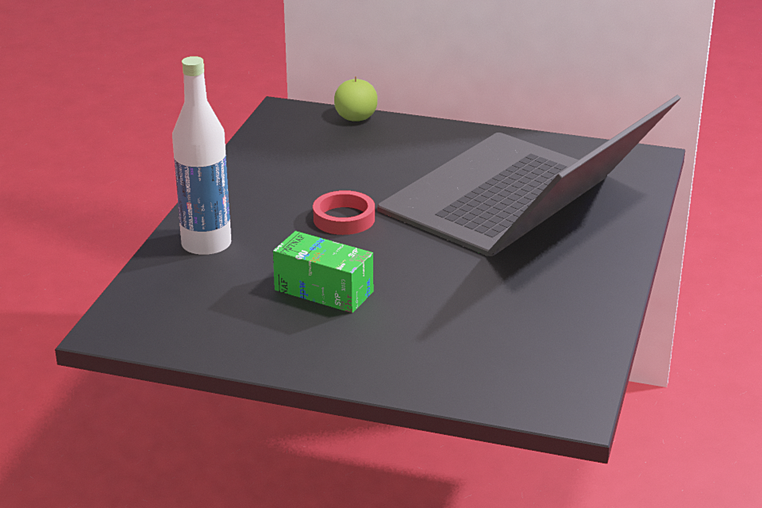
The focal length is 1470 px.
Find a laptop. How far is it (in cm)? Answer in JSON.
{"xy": [506, 186], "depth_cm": 237.9}
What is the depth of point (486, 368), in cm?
197.5
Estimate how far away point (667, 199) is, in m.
2.366
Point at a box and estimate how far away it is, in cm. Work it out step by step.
Position in the image: (323, 271)
Opposite edges: (273, 258), (372, 285)
Size in pixels = √((372 − 273)² + (285 − 258)²) = 103 px
Actual size ≈ 14.7 cm
Depth = focal length × actual size / size in pixels = 1470 × 14.7 / 103 = 209.8 cm
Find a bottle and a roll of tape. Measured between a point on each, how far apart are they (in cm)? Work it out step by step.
Bottle: pixel (200, 168), depth ≈ 215.0 cm
Roll of tape: pixel (347, 222), depth ≈ 226.4 cm
Gap in the image plane ≈ 22.5 cm
Depth gap = 226.4 − 215.0 = 11.4 cm
Total distance = √(gap in the image plane² + depth gap²) = √(22.5² + 11.4²) = 25.2 cm
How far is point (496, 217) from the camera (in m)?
2.292
